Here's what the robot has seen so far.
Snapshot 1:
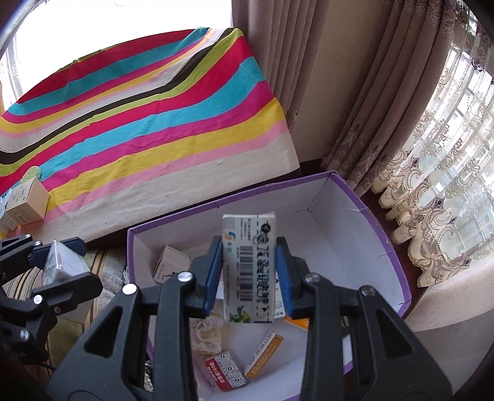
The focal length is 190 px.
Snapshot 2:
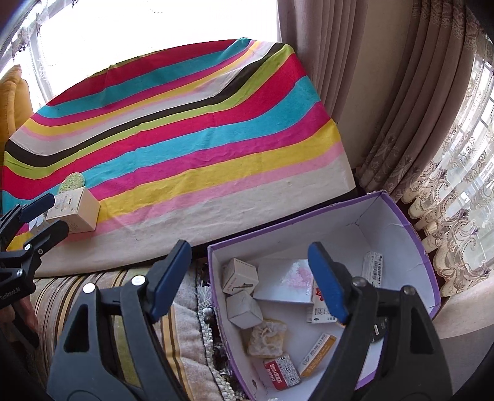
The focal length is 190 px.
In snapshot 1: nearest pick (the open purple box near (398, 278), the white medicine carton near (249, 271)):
the white medicine carton
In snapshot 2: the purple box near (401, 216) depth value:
24.1 cm
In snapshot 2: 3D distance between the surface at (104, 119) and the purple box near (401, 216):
78.8 cm
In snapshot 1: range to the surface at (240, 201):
24.0 cm
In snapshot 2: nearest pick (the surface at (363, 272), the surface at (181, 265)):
the surface at (181, 265)
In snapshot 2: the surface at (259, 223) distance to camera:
24.4 cm
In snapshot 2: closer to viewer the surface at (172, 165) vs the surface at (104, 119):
the surface at (172, 165)
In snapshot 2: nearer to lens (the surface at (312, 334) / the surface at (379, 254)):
the surface at (312, 334)
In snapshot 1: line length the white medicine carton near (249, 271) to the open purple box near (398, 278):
24.1 cm
